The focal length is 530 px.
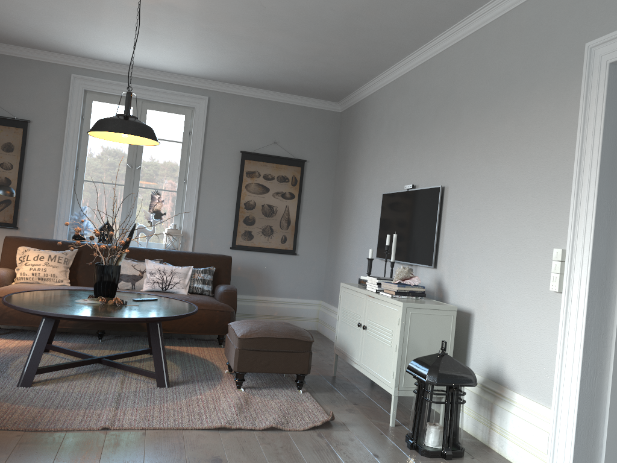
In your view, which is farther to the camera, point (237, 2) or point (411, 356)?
point (237, 2)

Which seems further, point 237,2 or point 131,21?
point 131,21

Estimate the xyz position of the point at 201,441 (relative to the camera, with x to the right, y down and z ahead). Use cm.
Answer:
(-55, 109, 273)

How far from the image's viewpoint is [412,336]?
10.8ft

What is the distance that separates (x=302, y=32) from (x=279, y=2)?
1.80 ft

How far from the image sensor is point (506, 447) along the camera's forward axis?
2.93m

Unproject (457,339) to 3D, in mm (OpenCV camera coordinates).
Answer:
(995, 748, 3581)

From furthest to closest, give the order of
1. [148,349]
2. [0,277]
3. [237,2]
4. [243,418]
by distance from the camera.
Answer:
[0,277] > [148,349] > [237,2] > [243,418]

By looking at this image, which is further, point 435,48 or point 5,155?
point 5,155

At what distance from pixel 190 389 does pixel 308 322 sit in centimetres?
293

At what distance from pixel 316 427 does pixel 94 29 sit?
12.7 ft

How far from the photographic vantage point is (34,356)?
330 cm

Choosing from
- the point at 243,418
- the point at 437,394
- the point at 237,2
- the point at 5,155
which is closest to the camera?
the point at 437,394

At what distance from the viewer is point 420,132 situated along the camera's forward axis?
14.5ft

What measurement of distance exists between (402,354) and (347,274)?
97.0 inches

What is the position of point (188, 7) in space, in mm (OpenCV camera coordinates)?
(-909, -1674, 4059)

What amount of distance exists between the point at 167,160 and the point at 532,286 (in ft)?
14.1

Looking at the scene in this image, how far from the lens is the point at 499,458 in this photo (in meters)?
2.92

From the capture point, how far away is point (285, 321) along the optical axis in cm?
629

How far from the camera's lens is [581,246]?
2.59m

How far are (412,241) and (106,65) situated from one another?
150 inches

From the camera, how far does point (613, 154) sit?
256 cm

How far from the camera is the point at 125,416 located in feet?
9.69
